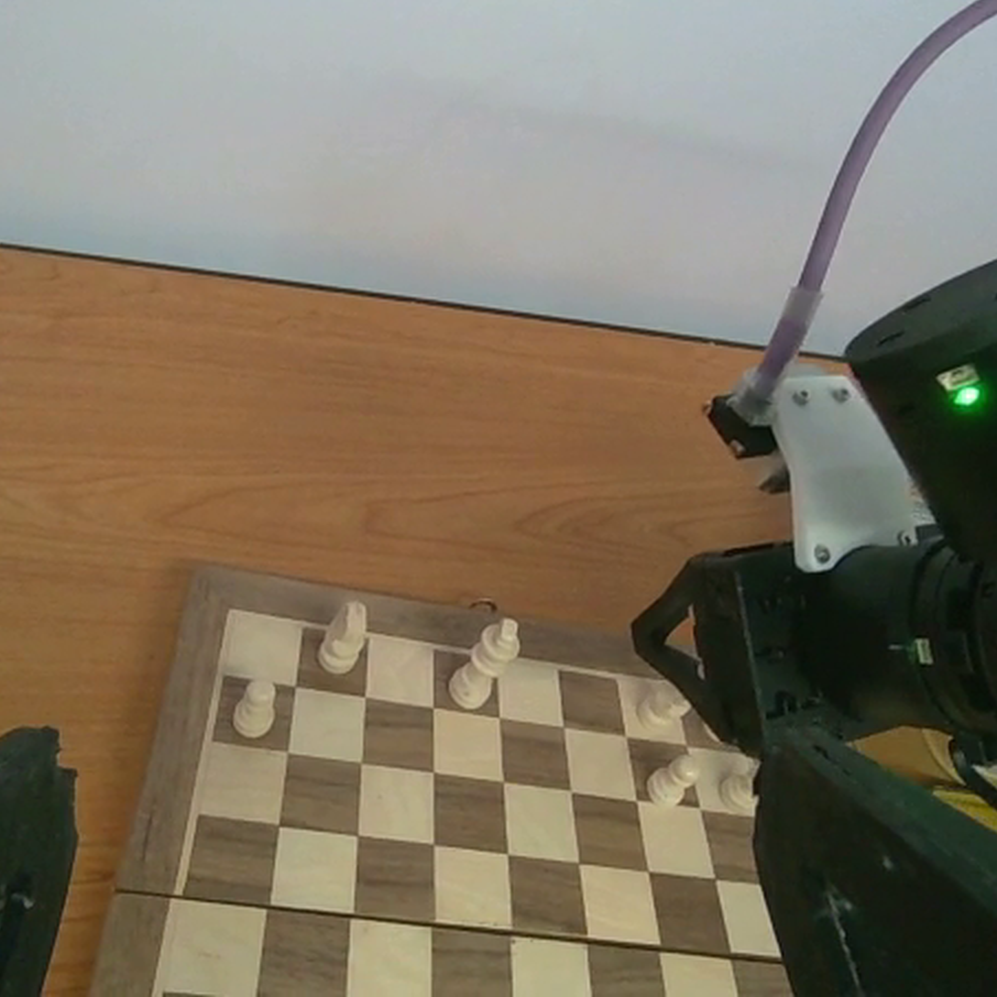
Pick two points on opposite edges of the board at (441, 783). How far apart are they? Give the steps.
Physical size ≈ 24.8 cm
Endpoints: (148, 783), (718, 783)
Apparent size = 718 - 148 = 570 px
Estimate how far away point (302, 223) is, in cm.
59.8
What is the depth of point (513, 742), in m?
0.38
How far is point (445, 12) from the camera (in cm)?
50.0
